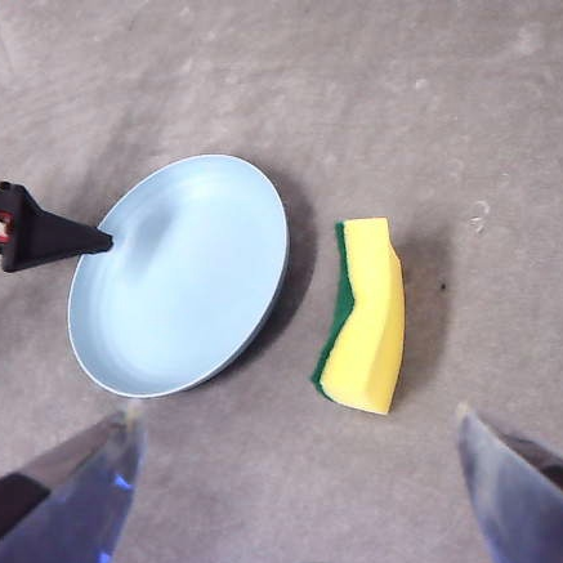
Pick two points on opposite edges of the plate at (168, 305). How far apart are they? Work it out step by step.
Real size ≈ 19.9 cm
Opposite edges: (115, 392), (244, 161)
Apparent size = sqrt((244 - 115)^2 + (392 - 161)^2) = 265 px
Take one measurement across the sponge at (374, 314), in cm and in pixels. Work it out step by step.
Real size ≈ 4.0 cm
Opposite edges: (335, 308), (403, 319)
Apparent size = sqrt((403 - 335)^2 + (319 - 308)^2) = 69 px
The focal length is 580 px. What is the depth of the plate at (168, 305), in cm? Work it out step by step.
Distance from the camera = focal length * real size / apparent size = 580 * 19.9 / 265 = 43.6 cm
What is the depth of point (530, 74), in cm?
39.6
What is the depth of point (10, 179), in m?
0.637
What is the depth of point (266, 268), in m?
0.421
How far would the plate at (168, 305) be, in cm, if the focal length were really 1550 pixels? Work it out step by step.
Distance from the camera = focal length * real size / apparent size = 1550 * 19.9 / 265 = 116.4 cm
